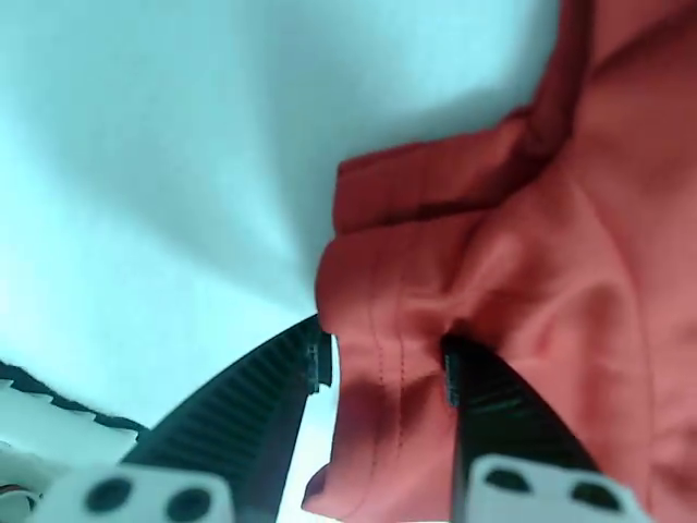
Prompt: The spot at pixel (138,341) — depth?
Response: Around 0.157 metres.

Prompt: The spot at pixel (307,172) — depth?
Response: Around 0.117 metres.

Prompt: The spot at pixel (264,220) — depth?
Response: Around 0.125 metres.

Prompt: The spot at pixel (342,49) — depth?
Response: Around 0.100 metres.

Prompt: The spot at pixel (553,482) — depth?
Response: Around 0.076 metres.

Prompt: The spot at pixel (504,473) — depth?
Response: Around 0.078 metres.

